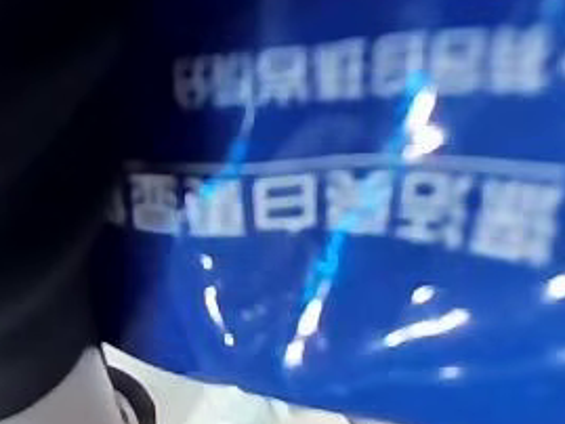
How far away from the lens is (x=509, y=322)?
0.12 m

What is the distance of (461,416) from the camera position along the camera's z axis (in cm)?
10.5

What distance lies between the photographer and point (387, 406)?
0.11 metres

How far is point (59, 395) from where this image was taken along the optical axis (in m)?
0.12

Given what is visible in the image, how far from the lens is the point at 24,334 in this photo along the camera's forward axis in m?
0.11

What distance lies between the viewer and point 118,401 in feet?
0.48

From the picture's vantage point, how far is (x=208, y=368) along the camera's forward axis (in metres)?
0.12
